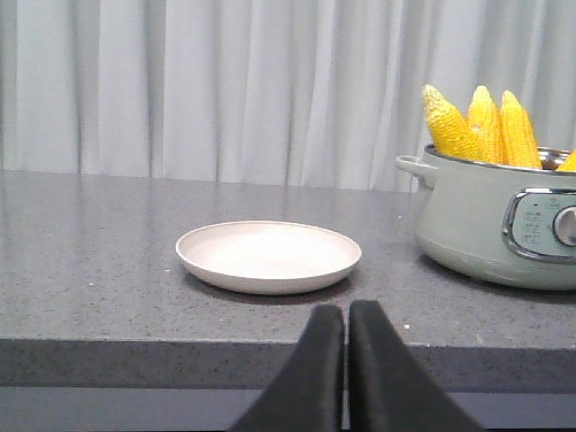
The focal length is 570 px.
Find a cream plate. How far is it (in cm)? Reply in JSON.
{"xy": [255, 256], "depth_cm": 62.2}
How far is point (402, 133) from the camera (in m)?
1.066
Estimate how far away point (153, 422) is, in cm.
46.1
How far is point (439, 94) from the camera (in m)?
0.636
